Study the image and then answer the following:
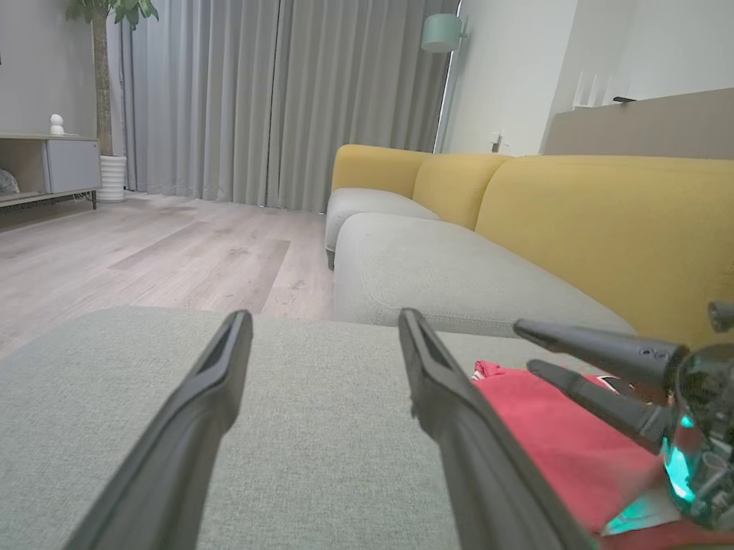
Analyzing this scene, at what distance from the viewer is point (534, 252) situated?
1241mm

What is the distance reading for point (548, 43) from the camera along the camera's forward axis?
1924 mm

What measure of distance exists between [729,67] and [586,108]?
43.3 cm

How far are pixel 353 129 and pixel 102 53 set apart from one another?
2106 millimetres

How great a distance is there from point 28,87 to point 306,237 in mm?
2016

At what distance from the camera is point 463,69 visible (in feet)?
10.227

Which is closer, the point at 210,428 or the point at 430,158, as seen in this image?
the point at 210,428

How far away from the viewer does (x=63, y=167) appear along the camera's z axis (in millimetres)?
2094

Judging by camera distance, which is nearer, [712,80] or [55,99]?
[712,80]

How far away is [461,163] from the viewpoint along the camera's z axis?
2027 mm

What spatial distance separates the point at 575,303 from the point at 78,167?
2813 mm

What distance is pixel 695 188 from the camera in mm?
771

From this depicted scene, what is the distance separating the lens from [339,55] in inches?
133.09

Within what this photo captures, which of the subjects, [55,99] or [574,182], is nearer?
[574,182]

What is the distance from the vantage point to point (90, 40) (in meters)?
2.682

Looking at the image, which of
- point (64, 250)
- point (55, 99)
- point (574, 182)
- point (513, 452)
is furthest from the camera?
point (55, 99)

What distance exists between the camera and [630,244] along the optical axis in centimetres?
88.0

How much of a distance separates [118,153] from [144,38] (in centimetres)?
105.4

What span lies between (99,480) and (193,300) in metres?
1.223

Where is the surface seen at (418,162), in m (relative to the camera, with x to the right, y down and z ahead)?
(0.367, -0.819, 2.811)

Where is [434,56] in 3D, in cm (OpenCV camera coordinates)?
(59.7, -196.2, 348.0)

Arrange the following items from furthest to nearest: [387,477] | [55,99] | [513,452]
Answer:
1. [55,99]
2. [387,477]
3. [513,452]

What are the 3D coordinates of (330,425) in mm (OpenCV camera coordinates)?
(-28, 116, 282)
